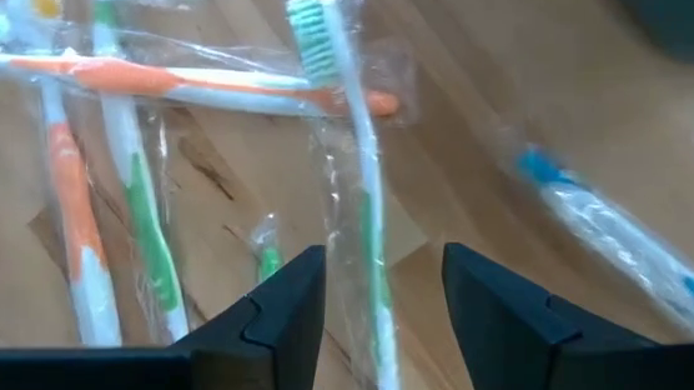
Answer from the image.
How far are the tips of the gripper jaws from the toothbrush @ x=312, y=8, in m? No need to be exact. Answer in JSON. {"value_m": 0.08}
